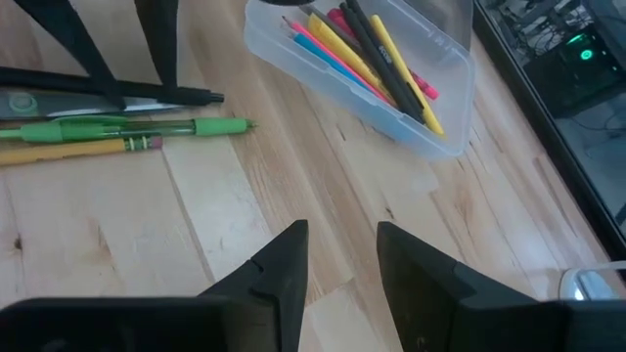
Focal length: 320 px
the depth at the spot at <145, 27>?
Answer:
About 190 millimeters
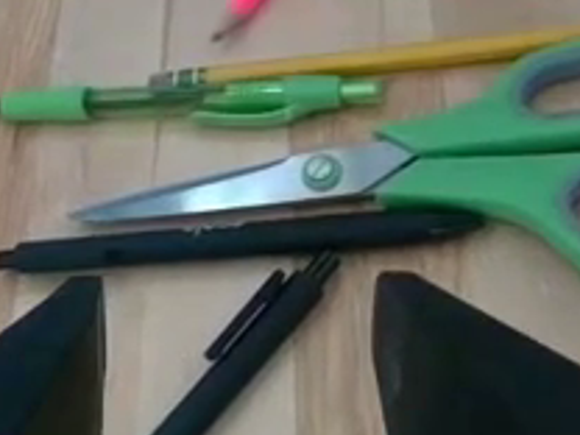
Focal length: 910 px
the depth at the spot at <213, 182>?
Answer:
About 266 millimeters
